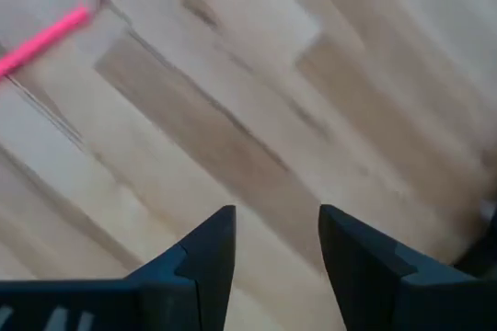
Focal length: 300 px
In the gripper's own frame, the long pink pencil at (33, 46)'s up/down displacement from the approach line is six centimetres up.
Compared with the jaws, the long pink pencil at (33, 46) is off to the left.
Measured along the approach axis, the fingertips are short of the long pink pencil at (33, 46) by thirteen centimetres.
